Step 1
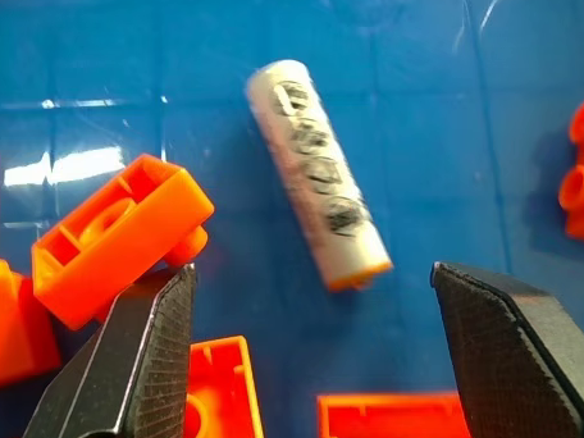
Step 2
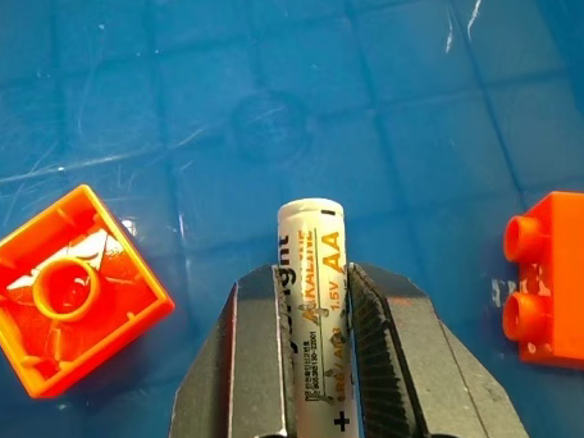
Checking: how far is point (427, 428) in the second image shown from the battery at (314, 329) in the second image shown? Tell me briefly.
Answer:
Close to 3.7 cm.
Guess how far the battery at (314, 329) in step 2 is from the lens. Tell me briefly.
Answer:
About 9.5 cm from the camera.
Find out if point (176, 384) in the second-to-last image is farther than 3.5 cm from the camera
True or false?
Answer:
True
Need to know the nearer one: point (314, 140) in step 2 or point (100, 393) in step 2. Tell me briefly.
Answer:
point (100, 393) in step 2
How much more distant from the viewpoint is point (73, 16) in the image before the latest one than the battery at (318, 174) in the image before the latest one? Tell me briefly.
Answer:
Around 2.3 cm deeper.
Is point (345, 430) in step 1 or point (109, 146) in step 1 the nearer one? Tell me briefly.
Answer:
Point (345, 430) in step 1 sits closer.
